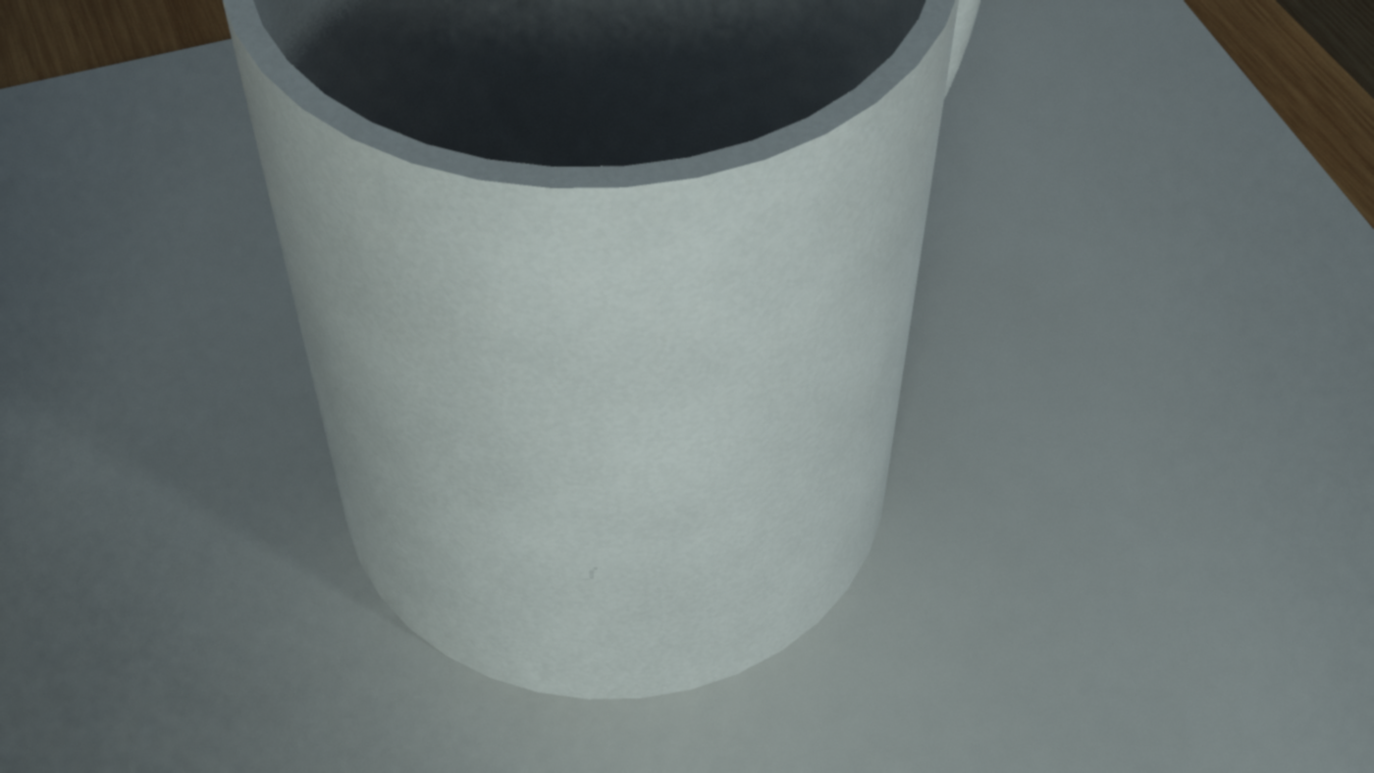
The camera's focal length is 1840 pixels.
Q1. How do point 1036,186 and point 842,475 compare, which is closer to the camera?
A1. Point 842,475.

Q2. State how much farther from the camera point 568,133 is than point 684,615. Use mm. A rough figure will do.
A2. 39mm.

Q3. What's the depth of point 774,124 in this frame, in mm? A rough figure will do.
A3. 269mm.

Q4. i need the depth for point 756,682
Use mm. A rough figure will do.
A4. 258mm.

Q5. Distance from point 774,124 to point 690,31, in mm? A rough figure will do.
A5. 18mm.

